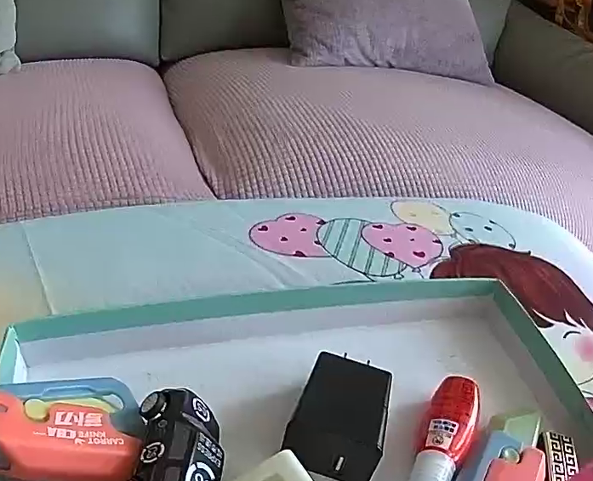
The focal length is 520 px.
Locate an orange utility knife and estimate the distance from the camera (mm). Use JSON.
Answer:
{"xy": [57, 435], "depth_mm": 172}

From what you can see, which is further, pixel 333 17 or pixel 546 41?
pixel 546 41

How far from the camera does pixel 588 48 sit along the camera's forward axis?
0.987 meters

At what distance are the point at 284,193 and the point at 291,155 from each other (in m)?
0.053

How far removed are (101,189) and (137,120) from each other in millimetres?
164

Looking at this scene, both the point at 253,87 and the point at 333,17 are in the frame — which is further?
the point at 333,17

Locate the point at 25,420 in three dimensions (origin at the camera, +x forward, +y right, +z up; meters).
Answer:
(0.170, -0.102, -0.063)

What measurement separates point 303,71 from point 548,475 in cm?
65.6

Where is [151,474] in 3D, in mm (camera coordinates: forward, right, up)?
(169, -53, -83)

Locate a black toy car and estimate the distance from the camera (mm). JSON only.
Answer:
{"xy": [179, 462], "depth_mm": 172}

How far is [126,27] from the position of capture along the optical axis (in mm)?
842

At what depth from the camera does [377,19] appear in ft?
2.685

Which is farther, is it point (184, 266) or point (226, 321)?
point (184, 266)

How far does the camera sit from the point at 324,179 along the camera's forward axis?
50.9 centimetres

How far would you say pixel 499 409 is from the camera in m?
0.265

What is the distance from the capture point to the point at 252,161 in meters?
0.520

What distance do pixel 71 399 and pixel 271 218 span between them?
22.3 cm

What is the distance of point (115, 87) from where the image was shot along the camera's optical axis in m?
0.662

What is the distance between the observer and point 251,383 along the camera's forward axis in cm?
25.2

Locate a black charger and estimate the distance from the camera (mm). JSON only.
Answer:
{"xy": [339, 416], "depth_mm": 212}

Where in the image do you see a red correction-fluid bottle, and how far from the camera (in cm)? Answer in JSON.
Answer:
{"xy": [446, 439], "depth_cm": 21.9}
